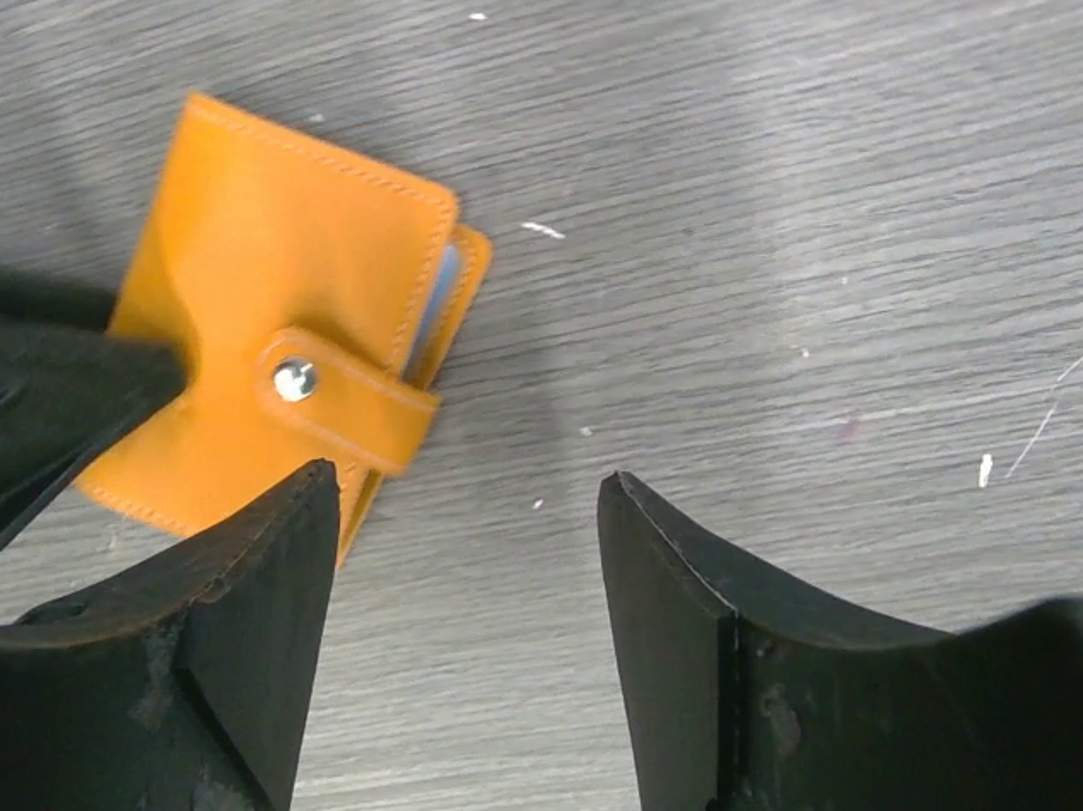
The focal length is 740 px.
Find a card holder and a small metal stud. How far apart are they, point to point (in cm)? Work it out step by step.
Card holder: at (304, 297), depth ≈ 17.2 cm
Small metal stud: at (294, 379), depth ≈ 17.1 cm
Gap in the image plane ≈ 1.9 cm
Depth gap = 17.2 − 17.1 = 0.1 cm
Distance = √(gap in the image plane² + depth gap²) = √(1.9² + 0.1²) = 1.9 cm
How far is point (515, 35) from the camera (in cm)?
17.2
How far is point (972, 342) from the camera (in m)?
0.178
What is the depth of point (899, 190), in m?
0.172
